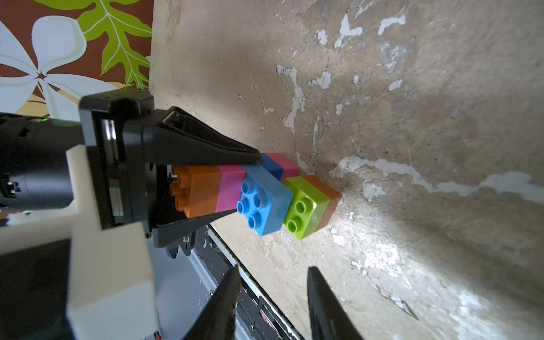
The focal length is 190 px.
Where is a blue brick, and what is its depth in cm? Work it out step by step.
Location: (265, 200)
Edge pixels: (244, 216), (277, 179)
Apparent size = √((277 − 244)² + (216 − 179)²) = 50 px
Actual size ≈ 3.6 cm
Distance from the camera = focal length × actual size / apparent size = 190 × 3.6 / 50 = 13.7 cm
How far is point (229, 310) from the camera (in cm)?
7.5
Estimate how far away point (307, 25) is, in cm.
17.2
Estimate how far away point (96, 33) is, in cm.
44.5
